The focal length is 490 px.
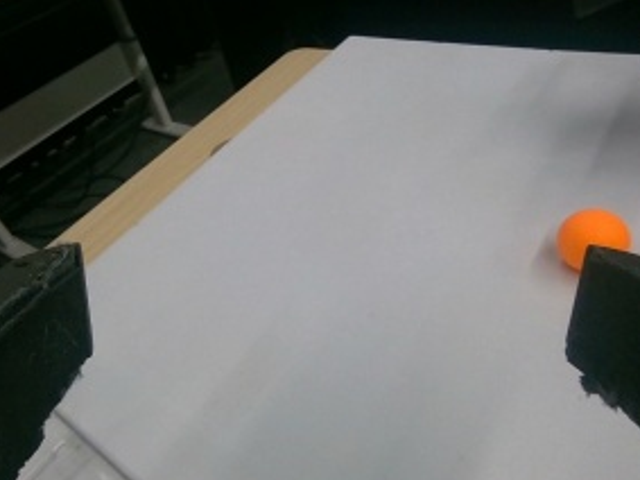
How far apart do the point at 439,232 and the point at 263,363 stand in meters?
0.165

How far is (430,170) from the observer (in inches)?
17.07

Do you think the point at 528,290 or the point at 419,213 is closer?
the point at 528,290

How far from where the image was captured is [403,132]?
0.484 meters

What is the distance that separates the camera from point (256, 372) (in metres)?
0.318

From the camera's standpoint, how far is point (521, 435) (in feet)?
0.874

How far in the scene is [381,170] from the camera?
446 mm

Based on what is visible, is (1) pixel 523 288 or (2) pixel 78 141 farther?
(2) pixel 78 141

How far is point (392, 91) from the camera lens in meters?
0.541

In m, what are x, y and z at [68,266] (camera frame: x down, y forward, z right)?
(0.004, 0.076, -0.040)

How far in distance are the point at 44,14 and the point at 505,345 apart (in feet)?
5.923

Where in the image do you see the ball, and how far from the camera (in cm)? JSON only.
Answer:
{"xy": [593, 234], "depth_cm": 31.1}

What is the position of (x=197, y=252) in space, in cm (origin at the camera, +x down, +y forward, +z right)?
(1.0, 40.9, -10.3)

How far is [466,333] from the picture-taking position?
314mm

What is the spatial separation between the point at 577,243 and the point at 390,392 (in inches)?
5.85

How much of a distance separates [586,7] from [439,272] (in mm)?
234

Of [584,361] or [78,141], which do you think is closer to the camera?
[584,361]

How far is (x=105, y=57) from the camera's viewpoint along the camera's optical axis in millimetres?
1751
